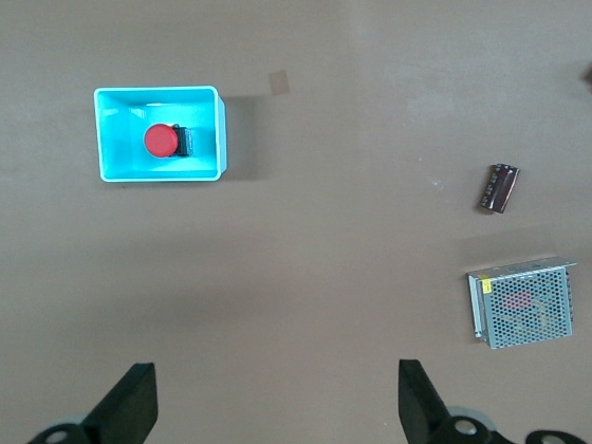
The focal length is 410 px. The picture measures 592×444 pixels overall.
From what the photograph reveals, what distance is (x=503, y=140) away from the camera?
0.53 m

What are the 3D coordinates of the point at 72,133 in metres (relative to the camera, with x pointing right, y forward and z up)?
(-0.301, 0.553, 0.119)

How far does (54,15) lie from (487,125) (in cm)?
58.2

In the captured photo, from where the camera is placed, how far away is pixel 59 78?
1.778ft

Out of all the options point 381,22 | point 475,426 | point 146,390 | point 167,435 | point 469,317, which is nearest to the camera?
point 475,426

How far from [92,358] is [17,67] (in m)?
0.41

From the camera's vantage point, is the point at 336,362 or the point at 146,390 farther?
the point at 336,362

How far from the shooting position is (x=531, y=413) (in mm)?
590

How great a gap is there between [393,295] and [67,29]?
56.1cm

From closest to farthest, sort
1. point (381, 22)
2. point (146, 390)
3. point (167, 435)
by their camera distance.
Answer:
1. point (146, 390)
2. point (381, 22)
3. point (167, 435)

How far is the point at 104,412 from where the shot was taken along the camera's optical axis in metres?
0.12

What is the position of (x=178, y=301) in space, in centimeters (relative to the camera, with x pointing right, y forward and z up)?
(-16.6, 58.4, -11.3)

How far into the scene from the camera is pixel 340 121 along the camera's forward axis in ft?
1.76

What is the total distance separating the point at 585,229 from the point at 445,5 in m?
0.35

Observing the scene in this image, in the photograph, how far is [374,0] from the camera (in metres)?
0.51

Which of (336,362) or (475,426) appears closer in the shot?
(475,426)

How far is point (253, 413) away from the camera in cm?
60.7

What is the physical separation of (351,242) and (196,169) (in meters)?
0.23

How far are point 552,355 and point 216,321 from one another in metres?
0.48

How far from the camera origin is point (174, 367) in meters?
0.60

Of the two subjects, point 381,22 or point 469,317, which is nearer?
point 381,22

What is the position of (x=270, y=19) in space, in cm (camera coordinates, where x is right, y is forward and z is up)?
(-3.3, 51.9, 25.9)

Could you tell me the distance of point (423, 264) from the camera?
562 millimetres
